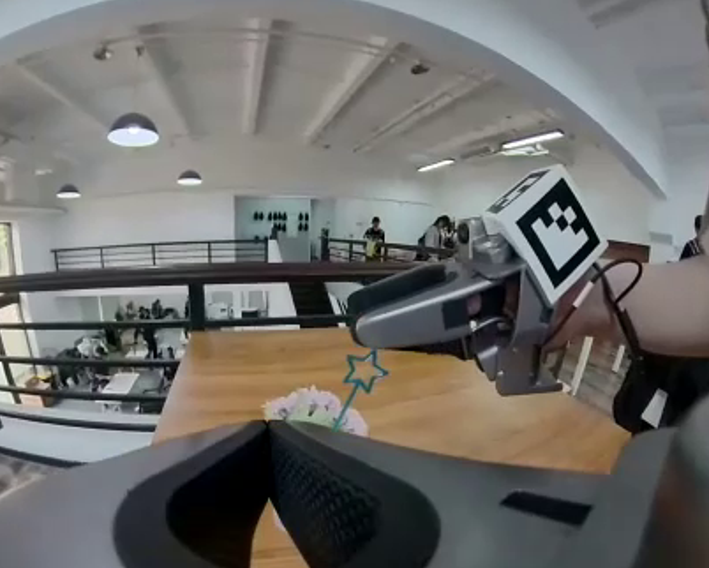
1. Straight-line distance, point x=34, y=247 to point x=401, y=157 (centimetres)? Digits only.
922
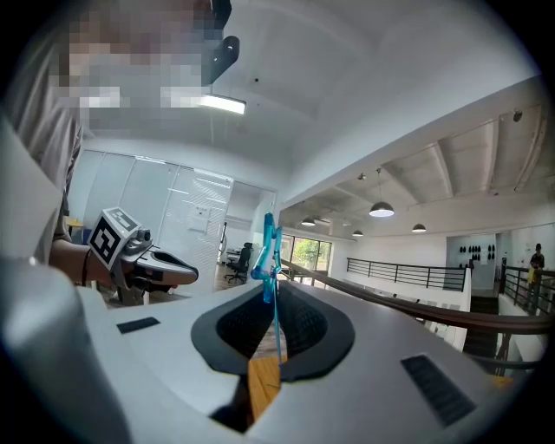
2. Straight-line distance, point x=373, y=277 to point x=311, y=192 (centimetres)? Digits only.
610
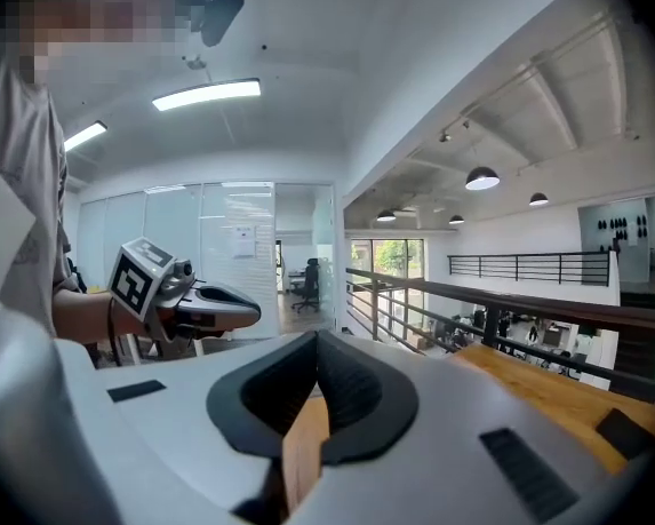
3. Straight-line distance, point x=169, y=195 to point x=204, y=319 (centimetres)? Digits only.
294
